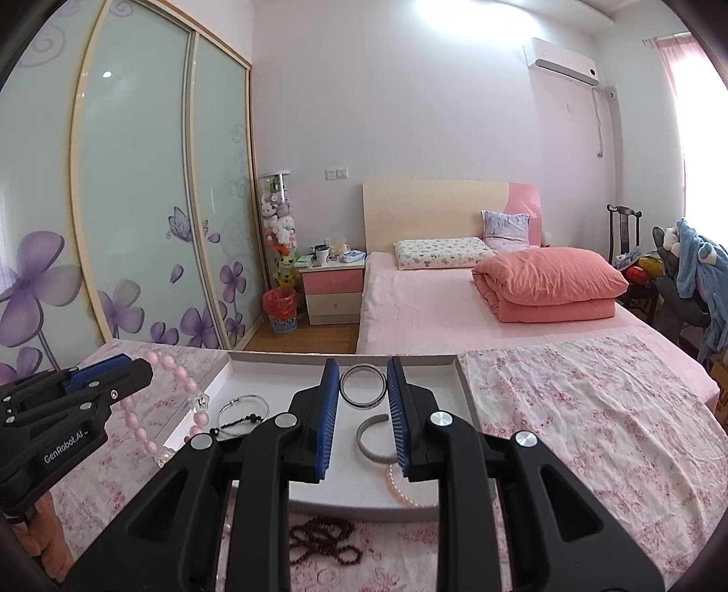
Query: how far between the spot at pixel (389, 186) and the spot at pixel (383, 165)
I need it in meters.
Result: 0.19
Query: From the camera's point of view, is the spot at pixel (243, 301) or the spot at pixel (472, 359) farther away?
Result: spot at pixel (243, 301)
Query: camera to the spot at pixel (430, 123) distance pls
I need it in meters.
Result: 1.89
